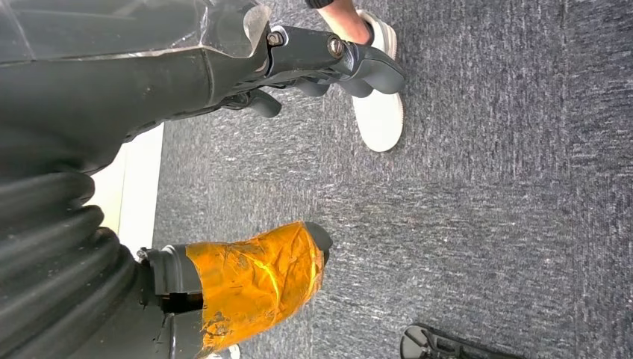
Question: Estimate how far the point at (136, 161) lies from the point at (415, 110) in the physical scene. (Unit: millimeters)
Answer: 1178 mm

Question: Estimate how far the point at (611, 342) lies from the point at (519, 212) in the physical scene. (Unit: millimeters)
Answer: 188 mm

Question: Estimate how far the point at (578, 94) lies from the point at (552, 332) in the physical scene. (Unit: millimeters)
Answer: 337 mm

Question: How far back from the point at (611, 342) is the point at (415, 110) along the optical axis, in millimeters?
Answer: 193 mm

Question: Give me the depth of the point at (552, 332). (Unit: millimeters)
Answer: 448 mm

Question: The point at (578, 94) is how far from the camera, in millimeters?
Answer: 451 mm

